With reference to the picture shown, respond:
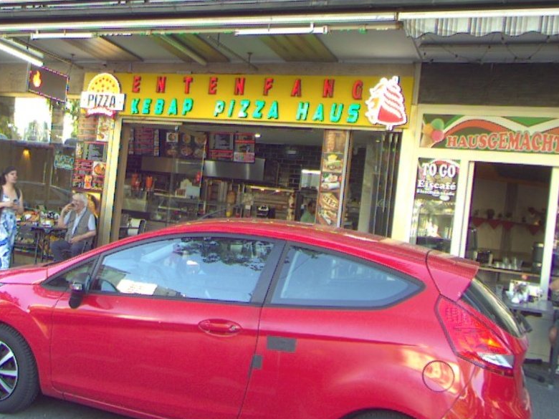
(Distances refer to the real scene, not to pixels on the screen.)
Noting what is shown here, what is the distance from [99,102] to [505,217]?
7.83 meters

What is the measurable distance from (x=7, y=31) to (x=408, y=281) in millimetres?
7146

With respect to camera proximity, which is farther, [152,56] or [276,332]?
[152,56]

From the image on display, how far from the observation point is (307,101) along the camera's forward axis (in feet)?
32.7

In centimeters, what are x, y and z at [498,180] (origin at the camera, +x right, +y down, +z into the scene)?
(377, -51, 1384)

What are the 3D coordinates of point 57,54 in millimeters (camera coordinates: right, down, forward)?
(-3458, -2368, 10661)

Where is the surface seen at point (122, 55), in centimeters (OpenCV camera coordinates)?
(-238, -226, 1053)

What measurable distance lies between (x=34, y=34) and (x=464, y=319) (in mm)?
7154

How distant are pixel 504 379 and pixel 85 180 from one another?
8403 mm

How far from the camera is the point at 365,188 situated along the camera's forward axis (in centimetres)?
1351

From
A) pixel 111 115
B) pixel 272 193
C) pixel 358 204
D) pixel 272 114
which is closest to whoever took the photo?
pixel 272 114

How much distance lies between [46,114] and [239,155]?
397cm

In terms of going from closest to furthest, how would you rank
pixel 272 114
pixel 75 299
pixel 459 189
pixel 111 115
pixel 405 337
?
pixel 405 337 → pixel 75 299 → pixel 459 189 → pixel 272 114 → pixel 111 115

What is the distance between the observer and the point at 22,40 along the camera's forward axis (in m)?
9.97

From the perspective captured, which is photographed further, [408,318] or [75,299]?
[75,299]

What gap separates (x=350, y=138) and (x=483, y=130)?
1.65 metres

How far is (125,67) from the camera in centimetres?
1089

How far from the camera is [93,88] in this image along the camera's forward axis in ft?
35.8

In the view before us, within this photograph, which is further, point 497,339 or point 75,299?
point 75,299

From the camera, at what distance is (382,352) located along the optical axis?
390 centimetres

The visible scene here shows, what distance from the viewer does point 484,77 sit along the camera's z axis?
941cm

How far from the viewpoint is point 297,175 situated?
637 inches

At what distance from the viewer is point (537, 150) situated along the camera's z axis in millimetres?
9228
